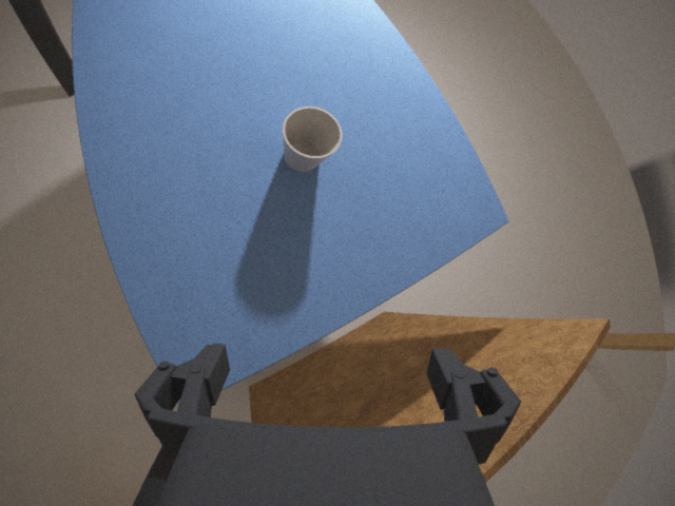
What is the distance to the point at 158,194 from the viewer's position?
0.399 meters

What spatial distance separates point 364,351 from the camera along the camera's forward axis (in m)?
1.039

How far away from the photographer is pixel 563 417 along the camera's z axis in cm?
177.4

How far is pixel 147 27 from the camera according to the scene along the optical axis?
1.371ft

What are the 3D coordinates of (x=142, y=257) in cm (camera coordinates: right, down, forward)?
(-27.5, 0.7, 38.1)

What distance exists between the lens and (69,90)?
3.464 feet

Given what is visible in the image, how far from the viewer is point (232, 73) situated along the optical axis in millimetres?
457

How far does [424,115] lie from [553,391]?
1.804 ft

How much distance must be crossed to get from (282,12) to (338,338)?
4.057 ft

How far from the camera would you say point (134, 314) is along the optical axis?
0.367 metres

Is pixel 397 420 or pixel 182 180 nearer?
pixel 182 180

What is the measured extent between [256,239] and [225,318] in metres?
0.120

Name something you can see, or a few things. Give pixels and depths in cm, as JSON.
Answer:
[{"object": "cup", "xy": [309, 137], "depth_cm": 46.6}]

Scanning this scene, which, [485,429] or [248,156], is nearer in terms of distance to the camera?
[485,429]

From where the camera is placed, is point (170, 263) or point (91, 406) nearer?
point (170, 263)

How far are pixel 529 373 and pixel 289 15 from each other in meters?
0.838

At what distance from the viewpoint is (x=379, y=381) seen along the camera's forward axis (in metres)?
0.761

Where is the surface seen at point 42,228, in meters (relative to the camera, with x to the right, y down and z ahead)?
(-1.408, -0.118, 1.013)
